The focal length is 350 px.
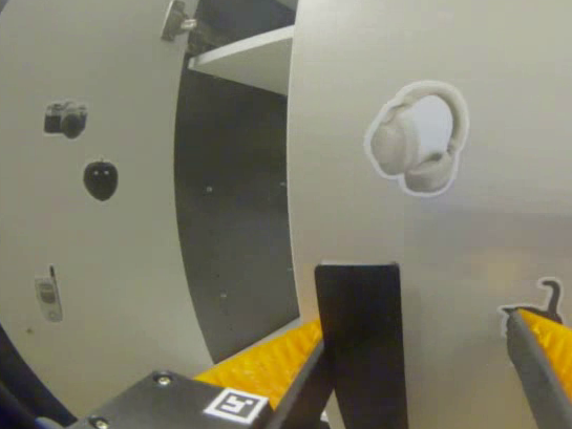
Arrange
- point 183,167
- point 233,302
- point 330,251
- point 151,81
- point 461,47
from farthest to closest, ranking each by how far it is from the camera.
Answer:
point 233,302 → point 183,167 → point 151,81 → point 330,251 → point 461,47

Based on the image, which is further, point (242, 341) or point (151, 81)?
point (242, 341)

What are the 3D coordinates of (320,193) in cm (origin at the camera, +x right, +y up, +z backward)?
(1.7, 1.2, -16.2)

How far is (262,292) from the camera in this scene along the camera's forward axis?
0.52m

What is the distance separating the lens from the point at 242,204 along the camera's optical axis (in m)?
0.48

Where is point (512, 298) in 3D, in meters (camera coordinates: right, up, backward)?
(0.099, -0.048, -0.123)

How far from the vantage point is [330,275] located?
0.13 m

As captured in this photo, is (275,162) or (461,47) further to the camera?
(275,162)

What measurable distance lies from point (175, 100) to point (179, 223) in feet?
0.53

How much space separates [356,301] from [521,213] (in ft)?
0.27

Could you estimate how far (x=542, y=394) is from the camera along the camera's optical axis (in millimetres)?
73

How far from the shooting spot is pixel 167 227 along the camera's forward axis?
37.3cm

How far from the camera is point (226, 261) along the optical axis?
0.46 m

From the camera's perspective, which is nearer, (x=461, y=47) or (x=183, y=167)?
(x=461, y=47)

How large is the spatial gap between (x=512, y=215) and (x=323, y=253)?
0.304 feet

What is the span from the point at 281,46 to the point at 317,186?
23.3 centimetres

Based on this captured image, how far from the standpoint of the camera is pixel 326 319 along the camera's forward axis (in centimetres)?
13.2

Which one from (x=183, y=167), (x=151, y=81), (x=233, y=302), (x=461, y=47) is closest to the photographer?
(x=461, y=47)

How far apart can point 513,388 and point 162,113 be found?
412 millimetres

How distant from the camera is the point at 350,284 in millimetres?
128

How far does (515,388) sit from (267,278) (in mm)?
424

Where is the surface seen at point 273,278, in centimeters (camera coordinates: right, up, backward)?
(-2.5, -11.6, -53.7)

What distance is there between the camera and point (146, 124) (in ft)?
1.10
